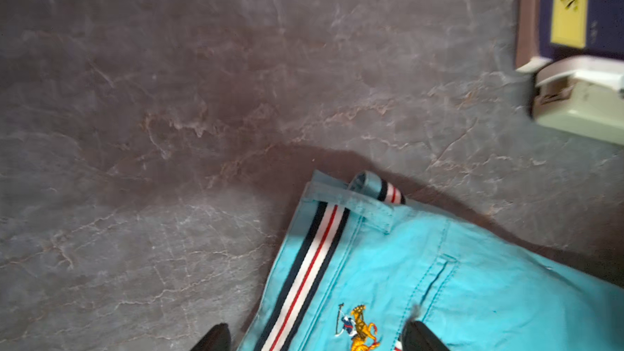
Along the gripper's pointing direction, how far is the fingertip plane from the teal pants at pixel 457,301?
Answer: Roughly 4.9 cm.
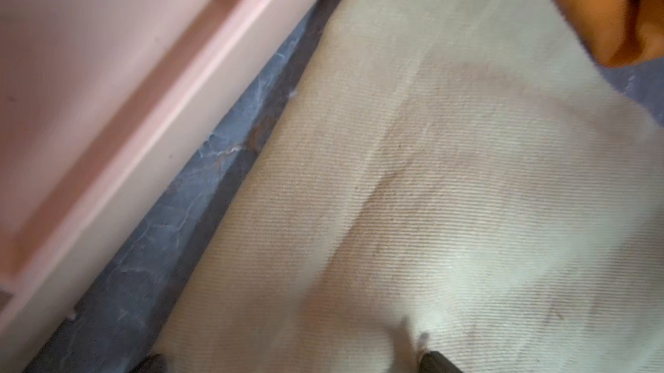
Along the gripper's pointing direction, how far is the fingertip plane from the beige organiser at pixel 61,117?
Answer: Roughly 2.3 cm.
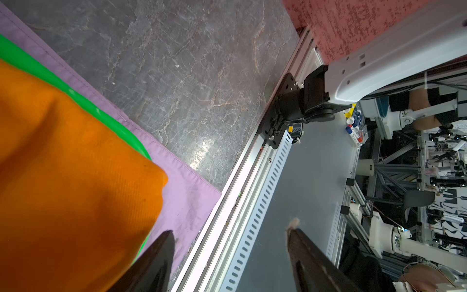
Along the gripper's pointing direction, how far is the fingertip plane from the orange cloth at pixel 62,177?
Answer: Roughly 0.8 cm.
